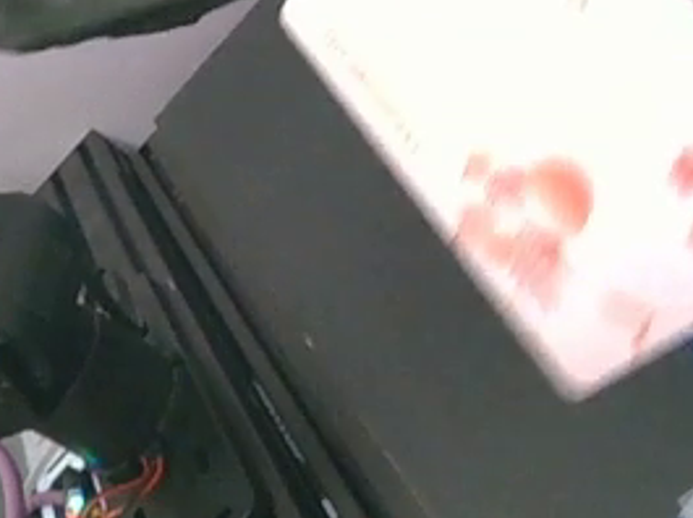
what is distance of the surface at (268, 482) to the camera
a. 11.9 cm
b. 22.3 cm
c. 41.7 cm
c. 41.7 cm
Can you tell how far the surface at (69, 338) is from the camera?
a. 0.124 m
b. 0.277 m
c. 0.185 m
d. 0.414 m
d. 0.414 m
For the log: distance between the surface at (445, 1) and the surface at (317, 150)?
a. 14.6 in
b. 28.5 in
a. 14.6 in
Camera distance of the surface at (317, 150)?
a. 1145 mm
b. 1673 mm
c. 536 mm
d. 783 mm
c. 536 mm
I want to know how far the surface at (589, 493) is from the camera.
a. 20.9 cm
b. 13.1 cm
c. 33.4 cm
c. 33.4 cm
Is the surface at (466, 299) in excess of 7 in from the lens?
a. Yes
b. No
a. Yes
